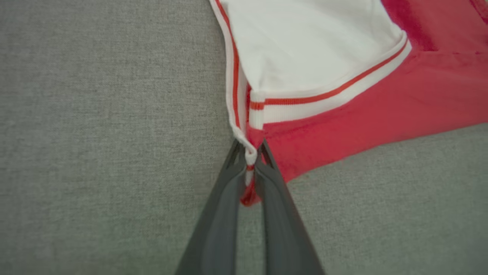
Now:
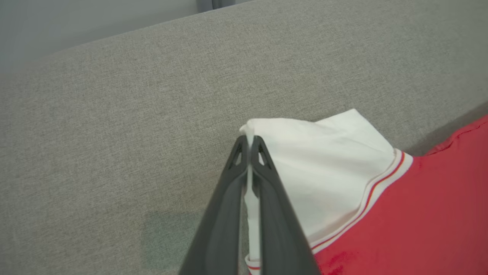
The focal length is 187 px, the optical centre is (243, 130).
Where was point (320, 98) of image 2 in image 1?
out of view
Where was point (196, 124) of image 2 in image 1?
out of view
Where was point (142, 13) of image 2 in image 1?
out of view
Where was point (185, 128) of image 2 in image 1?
out of view
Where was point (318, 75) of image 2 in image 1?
out of view
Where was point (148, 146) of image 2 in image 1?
out of view
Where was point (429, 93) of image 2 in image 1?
out of view
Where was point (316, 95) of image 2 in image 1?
out of view
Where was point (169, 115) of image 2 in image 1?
out of view
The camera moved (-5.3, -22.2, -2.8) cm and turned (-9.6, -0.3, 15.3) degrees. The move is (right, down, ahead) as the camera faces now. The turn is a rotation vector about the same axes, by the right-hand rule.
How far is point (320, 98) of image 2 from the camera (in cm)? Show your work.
Match in image 1: out of view, so can't triangulate
Estimated depth ~ 19.5 cm
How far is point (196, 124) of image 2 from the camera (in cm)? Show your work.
Match in image 1: out of view, so can't triangulate
Estimated depth ~ 17.7 cm
